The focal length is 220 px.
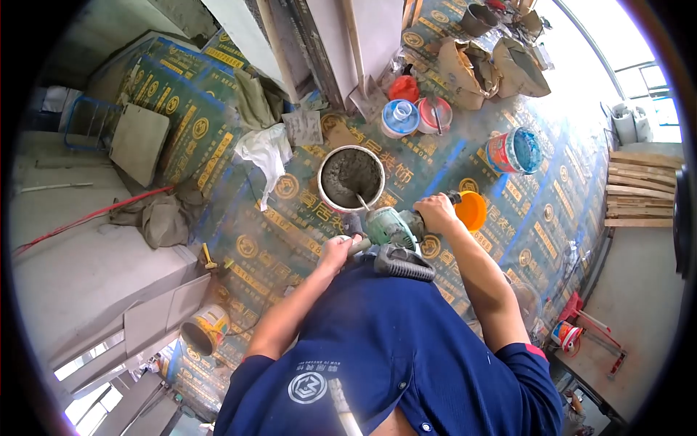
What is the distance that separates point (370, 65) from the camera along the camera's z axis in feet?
3.245

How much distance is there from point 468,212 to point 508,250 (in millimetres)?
589

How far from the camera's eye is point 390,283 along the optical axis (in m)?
0.406

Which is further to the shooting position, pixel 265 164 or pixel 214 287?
pixel 214 287

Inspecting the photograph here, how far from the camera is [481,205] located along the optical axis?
1.202m

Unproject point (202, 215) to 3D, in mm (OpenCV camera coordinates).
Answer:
(-1096, -50, 1372)

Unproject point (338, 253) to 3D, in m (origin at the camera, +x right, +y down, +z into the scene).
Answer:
(-0.033, 0.075, 0.547)

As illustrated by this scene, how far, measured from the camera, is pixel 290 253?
139.3 cm

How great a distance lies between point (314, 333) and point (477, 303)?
30.1cm

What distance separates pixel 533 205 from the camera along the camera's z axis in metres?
1.370

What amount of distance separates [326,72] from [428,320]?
1044 millimetres

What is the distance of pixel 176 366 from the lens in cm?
136.8

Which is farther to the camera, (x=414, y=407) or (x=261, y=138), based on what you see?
(x=261, y=138)

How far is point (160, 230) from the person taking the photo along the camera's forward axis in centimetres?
105.4

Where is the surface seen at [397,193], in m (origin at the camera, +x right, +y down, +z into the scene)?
(0.285, -0.179, 1.354)

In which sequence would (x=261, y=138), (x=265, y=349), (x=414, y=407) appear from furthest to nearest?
1. (x=261, y=138)
2. (x=265, y=349)
3. (x=414, y=407)

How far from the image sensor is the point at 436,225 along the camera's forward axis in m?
0.513

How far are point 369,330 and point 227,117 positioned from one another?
5.125 feet

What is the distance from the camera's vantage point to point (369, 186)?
3.550ft

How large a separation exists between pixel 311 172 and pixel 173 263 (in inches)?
43.78

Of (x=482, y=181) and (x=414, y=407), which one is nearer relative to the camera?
(x=414, y=407)

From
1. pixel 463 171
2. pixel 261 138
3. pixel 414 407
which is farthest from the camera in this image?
pixel 463 171

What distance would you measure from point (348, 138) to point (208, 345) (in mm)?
1623
